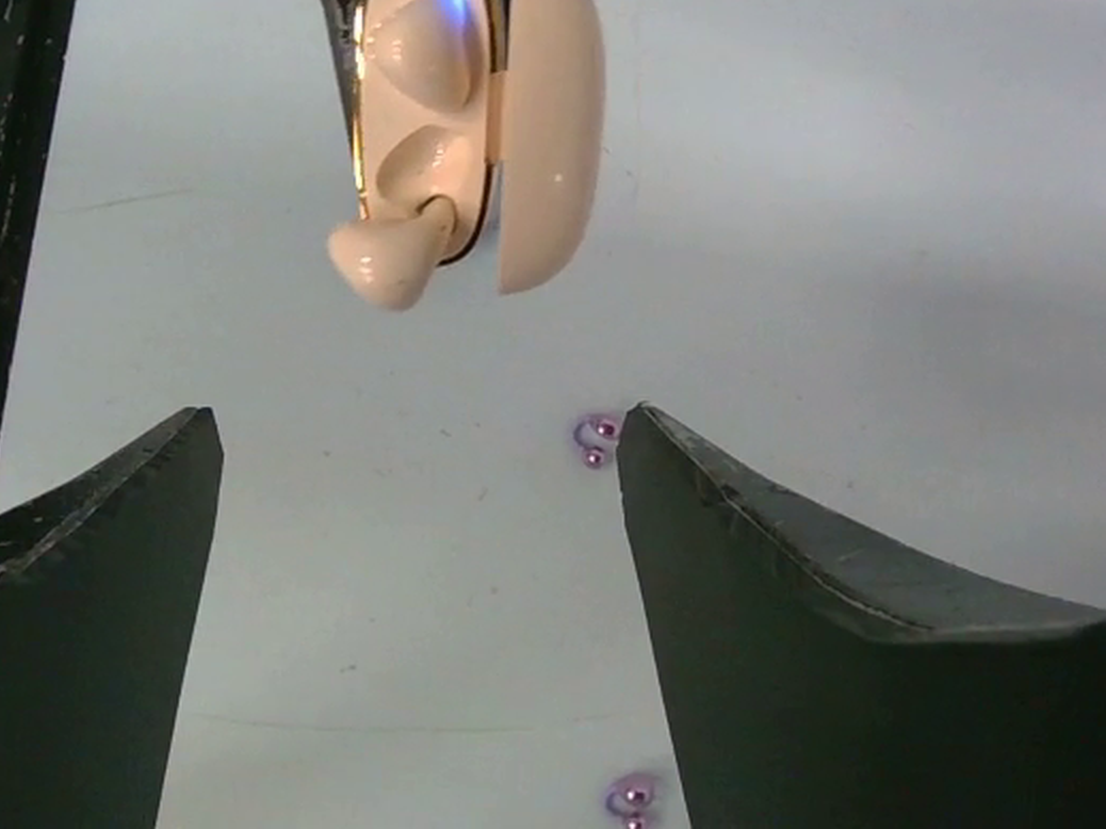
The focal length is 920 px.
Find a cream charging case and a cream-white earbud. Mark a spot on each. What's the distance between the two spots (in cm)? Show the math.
Cream charging case: pixel (474, 67), depth: about 14.2 cm
Cream-white earbud: pixel (386, 252), depth: about 14.4 cm
Difference across the image: about 3.2 cm
Depth difference = 14.4 - 14.2 = 0.2 cm
Total distance = sqrt(difference across the image^2 + depth difference^2) = sqrt(3.2^2 + 0.2^2) = 3.2 cm
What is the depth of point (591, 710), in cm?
48.0
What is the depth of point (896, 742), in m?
0.06
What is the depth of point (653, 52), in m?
0.52
